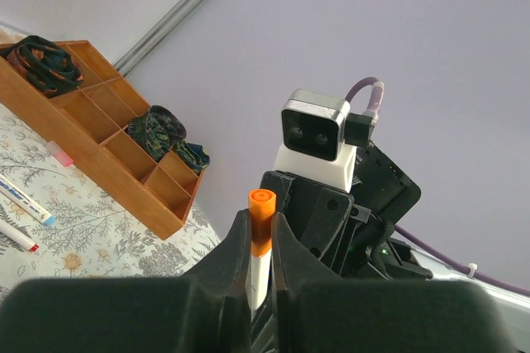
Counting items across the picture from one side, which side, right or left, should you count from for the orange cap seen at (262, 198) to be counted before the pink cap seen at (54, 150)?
right

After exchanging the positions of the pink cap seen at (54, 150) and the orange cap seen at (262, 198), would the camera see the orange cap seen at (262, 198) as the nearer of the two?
no

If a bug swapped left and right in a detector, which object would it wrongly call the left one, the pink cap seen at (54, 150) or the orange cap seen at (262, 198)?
the orange cap

